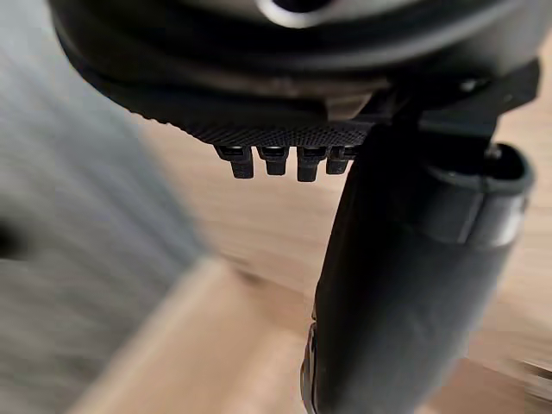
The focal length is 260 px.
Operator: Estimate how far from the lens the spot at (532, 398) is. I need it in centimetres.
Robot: Close to 29.4 cm.
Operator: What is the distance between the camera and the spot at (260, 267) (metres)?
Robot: That's 0.570 m.
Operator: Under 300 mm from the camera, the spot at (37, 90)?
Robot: No.
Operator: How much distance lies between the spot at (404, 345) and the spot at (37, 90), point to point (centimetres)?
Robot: Straight line: 68.4 cm.
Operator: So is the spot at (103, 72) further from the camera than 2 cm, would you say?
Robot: Yes.
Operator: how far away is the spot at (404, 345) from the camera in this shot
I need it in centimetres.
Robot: Around 5.1 cm.
